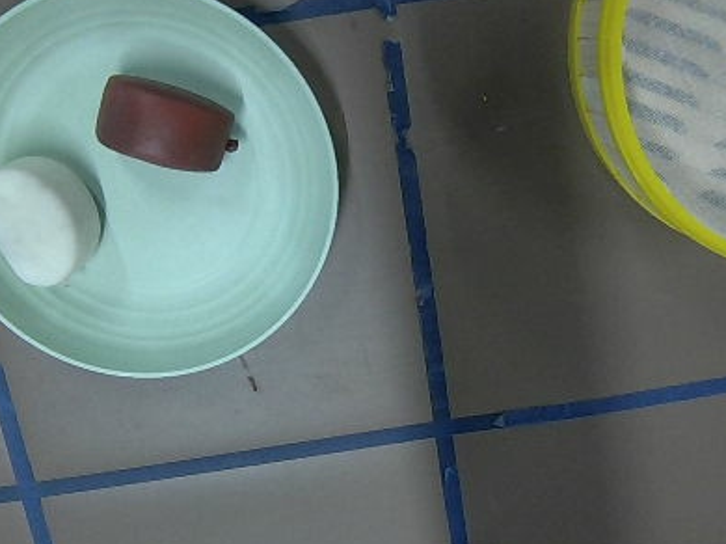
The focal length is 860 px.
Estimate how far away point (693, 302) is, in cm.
48.0
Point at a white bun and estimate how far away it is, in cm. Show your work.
Pixel: (36, 220)
Edges: (6, 163), (76, 269)
Size in pixels = √((76 - 6)² + (269 - 163)²) = 127 px
Actual size ≈ 6.0 cm
Distance = focal length × actual size / size in pixels = 860 × 6.0 / 127 = 40.6 cm
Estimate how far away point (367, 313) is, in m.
0.476
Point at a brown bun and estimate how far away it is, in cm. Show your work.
Pixel: (164, 123)
Edges: (101, 108), (235, 146)
Size in pixels = √((235 - 101)² + (146 - 108)²) = 139 px
Actual size ≈ 6.6 cm
Distance = focal length × actual size / size in pixels = 860 × 6.6 / 139 = 40.8 cm
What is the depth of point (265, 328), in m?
0.448
